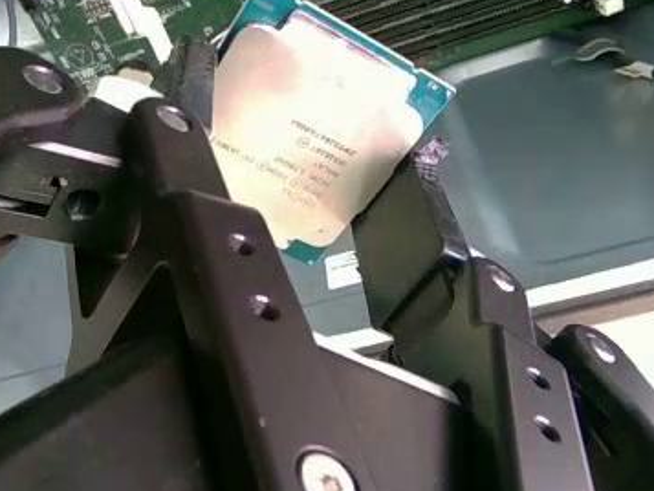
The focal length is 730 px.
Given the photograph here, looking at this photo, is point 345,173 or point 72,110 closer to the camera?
point 72,110

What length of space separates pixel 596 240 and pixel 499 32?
0.124 meters

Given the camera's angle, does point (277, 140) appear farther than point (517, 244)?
No

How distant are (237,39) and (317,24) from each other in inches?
0.63

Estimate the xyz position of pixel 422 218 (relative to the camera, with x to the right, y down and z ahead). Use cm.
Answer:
(1.7, -0.5, 13.7)

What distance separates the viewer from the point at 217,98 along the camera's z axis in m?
0.141

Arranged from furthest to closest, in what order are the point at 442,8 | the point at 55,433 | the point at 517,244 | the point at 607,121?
1. the point at 442,8
2. the point at 607,121
3. the point at 517,244
4. the point at 55,433

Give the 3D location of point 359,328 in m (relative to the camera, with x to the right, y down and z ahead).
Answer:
(0.010, 0.025, 0.227)

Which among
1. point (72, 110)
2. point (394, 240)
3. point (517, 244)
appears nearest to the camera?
point (72, 110)

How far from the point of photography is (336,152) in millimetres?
148

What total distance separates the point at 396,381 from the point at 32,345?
0.688 feet

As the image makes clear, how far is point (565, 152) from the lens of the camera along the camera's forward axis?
0.266m

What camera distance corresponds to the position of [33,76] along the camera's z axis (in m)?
0.095

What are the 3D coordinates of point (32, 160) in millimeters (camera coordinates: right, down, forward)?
(-40, -12, 95)

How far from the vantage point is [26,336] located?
0.269 meters

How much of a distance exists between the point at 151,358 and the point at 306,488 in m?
0.021

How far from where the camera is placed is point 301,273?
0.836ft

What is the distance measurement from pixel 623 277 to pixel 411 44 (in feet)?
0.493

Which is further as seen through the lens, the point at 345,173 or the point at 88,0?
the point at 88,0

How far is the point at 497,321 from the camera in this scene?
11.1 cm

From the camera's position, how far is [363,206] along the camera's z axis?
15.4cm

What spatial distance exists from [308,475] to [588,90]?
10.30 inches

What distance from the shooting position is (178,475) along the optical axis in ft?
0.212
